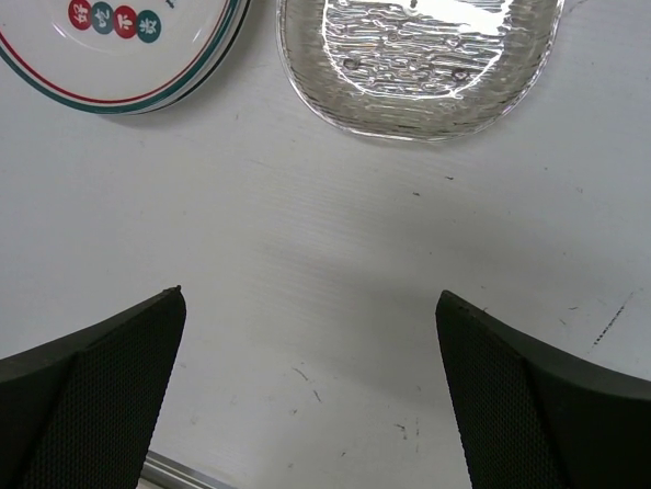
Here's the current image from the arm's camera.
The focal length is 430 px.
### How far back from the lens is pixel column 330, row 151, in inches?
The camera is 10.8 in from pixel column 330, row 151.

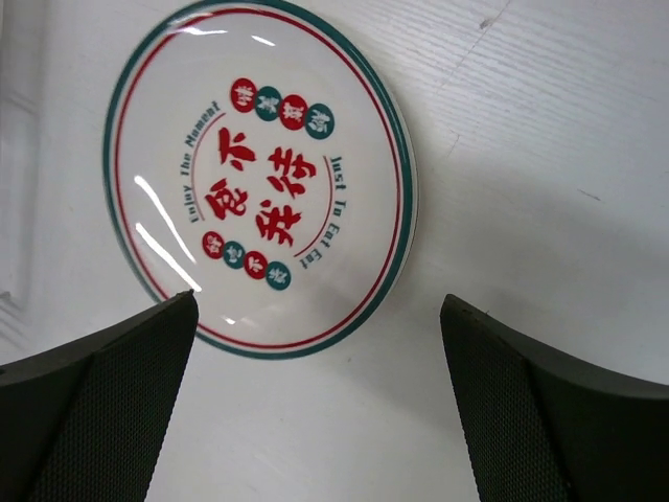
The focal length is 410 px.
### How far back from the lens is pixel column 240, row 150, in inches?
The camera is 9.5 in from pixel column 240, row 150.

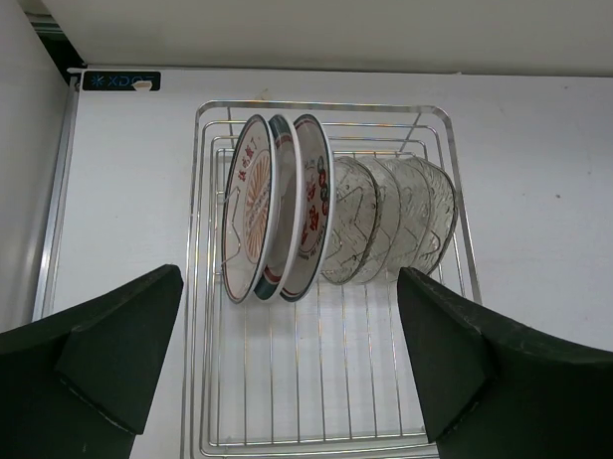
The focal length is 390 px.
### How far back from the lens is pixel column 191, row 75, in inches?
The camera is 23.2 in from pixel column 191, row 75.

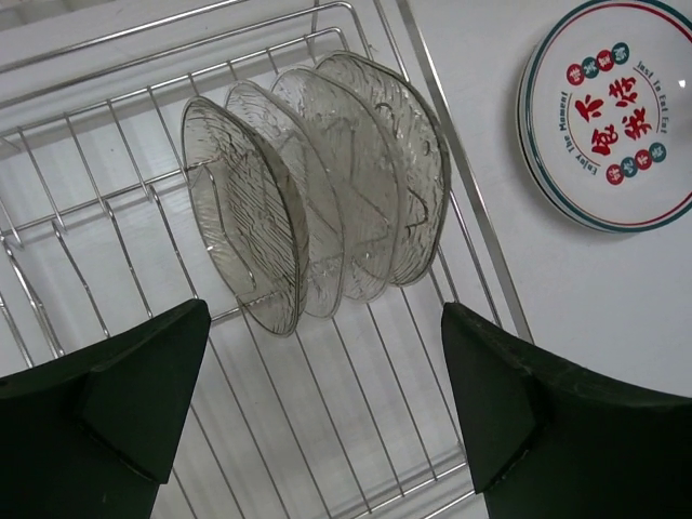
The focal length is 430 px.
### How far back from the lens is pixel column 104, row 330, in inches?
The camera is 12.5 in from pixel column 104, row 330.

